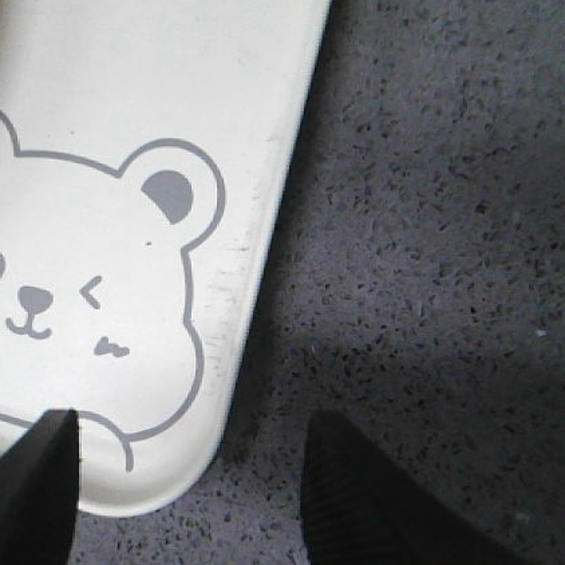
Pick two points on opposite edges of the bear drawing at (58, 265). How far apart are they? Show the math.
Physical span ≈ 8.3 cm
Opposite edges: (10, 420), (92, 160)
Span in the image = √((92 - 10)² + (420 - 160)²) = 273 px
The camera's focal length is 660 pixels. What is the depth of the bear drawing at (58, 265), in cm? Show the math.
Distance from the camera = focal length × physical span / span in the image = 660 × 8.3 / 273 = 20.1 cm
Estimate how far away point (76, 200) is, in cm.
20.5
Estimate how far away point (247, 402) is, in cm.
19.0
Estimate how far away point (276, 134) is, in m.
0.189
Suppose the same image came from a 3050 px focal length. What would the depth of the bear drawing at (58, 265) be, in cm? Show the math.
Distance from the camera = focal length × physical span / span in the image = 3050 × 8.3 / 273 = 92.7 cm
